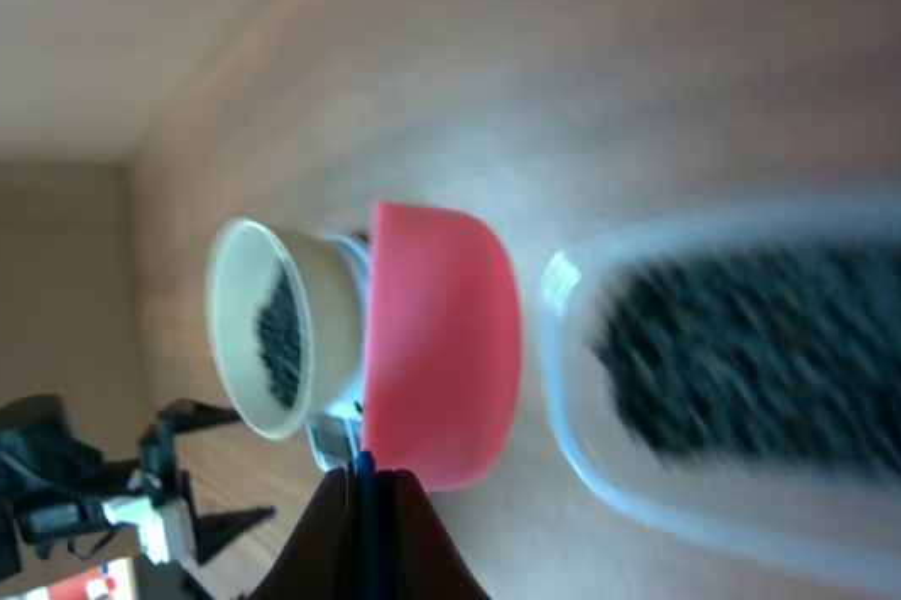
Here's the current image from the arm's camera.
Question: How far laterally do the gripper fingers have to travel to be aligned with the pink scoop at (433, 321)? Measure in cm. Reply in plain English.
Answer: The lateral move that lines the hand up with the pink scoop at (433, 321) is 1.3 cm right.

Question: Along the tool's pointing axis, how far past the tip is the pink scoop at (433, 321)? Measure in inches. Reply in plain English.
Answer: In the gripper's forward direction, the gap from the tips to the pink scoop at (433, 321) measures 1.5 in.

